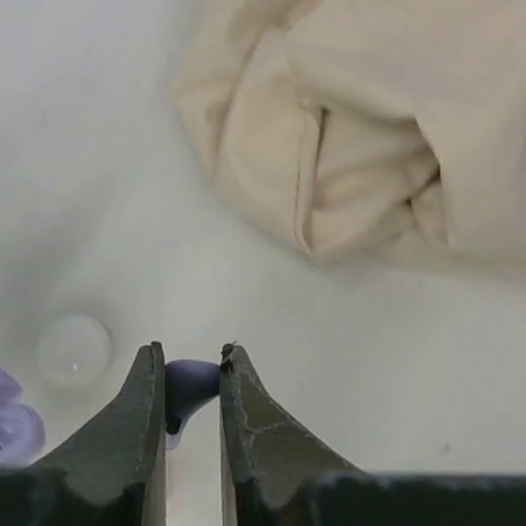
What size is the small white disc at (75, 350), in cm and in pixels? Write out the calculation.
Actual size ≈ 5.0 cm
Opposite edges: (57, 387), (92, 318)
Size in pixels = √((92 - 57)² + (387 - 318)²) = 77 px
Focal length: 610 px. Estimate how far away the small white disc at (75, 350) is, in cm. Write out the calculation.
Distance from the camera = focal length · actual size / size in pixels = 610 · 5.0 / 77 = 39.6 cm
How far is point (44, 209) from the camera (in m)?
0.464
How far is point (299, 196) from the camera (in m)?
0.358
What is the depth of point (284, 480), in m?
0.072
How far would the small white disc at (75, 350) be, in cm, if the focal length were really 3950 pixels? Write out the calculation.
Distance from the camera = focal length · actual size / size in pixels = 3950 · 5.0 / 77 = 256.5 cm
